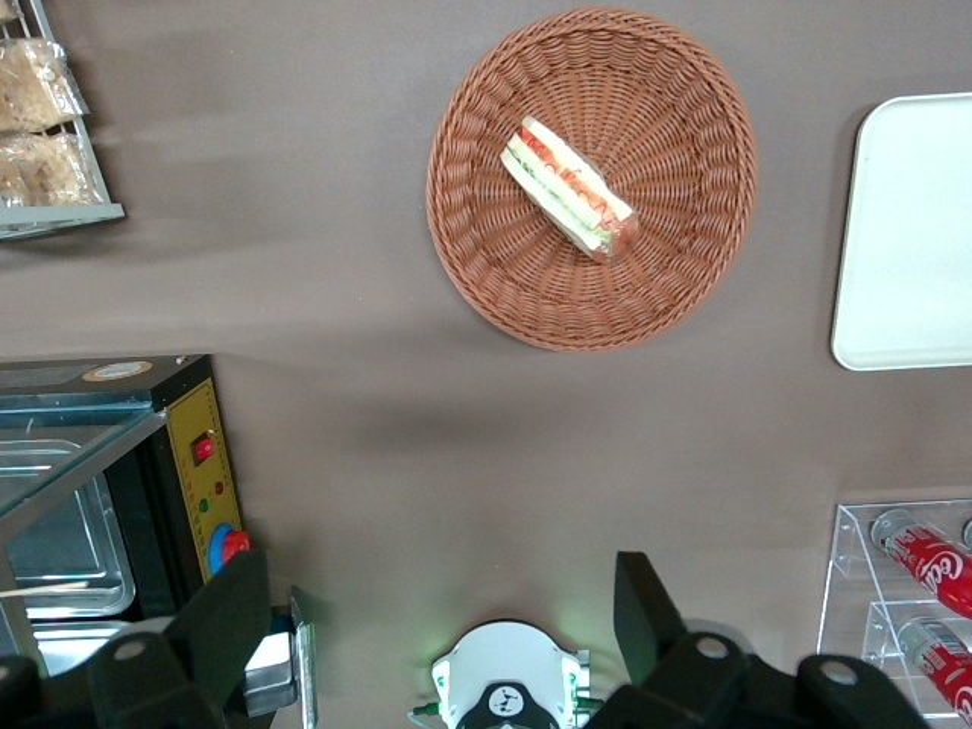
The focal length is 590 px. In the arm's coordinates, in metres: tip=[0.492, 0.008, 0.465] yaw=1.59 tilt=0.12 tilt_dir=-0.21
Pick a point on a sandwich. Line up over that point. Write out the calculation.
Sandwich: pixel (568, 190)
Going straight down, the gripper lands at: (486, 305)
Gap right in the image ≈ 0.070 m
Gap up in the image ≈ 0.104 m
Image right, in the arm's axes = (cos(yaw), sin(yaw)) = (cos(1.59), sin(1.59)) = (-0.019, 1.000)
Image up, in the arm's axes = (-sin(yaw), cos(yaw)) = (-1.000, -0.019)
Move = gap right · image right + gap up · image up = 0.070 · (-0.019, 1.000) + 0.104 · (-1.000, -0.019) = (-0.105, 0.068) m
Target = tip + move = (0.492, 0.008) + (-0.105, 0.068) = (0.387, 0.076) m
Distance to move = √((-0.105)² + 0.068²) = 0.125 m
Already lined up (within 0.02 m)? 0.125 ≥ 0.02, so no
